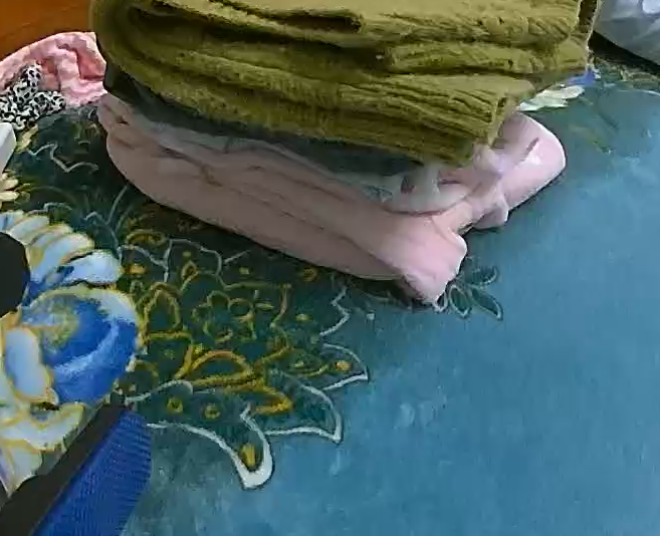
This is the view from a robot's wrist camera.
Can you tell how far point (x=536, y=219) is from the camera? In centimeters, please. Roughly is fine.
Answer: 41 centimeters
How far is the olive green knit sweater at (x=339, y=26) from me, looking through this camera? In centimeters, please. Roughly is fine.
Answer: 28 centimeters
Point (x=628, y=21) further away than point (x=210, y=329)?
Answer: yes
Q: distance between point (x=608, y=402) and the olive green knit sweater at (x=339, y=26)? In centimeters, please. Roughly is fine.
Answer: 23 centimeters
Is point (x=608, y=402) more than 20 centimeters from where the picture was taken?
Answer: yes
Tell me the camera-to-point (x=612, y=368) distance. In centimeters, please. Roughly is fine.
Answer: 31 centimeters
